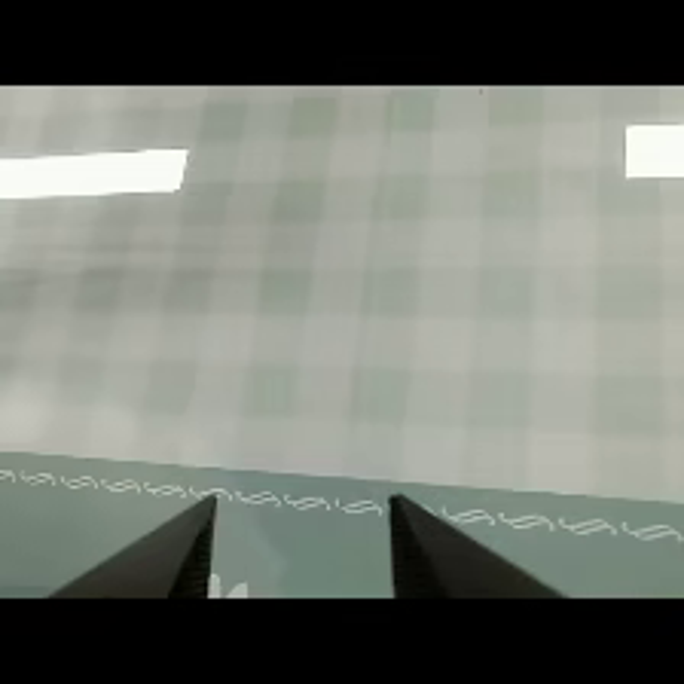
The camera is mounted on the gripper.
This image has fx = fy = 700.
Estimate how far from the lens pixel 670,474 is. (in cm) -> 41.9 cm
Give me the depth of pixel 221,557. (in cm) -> 47.3 cm
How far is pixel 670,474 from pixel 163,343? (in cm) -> 35.5 cm
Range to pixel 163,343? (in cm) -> 53.5 cm
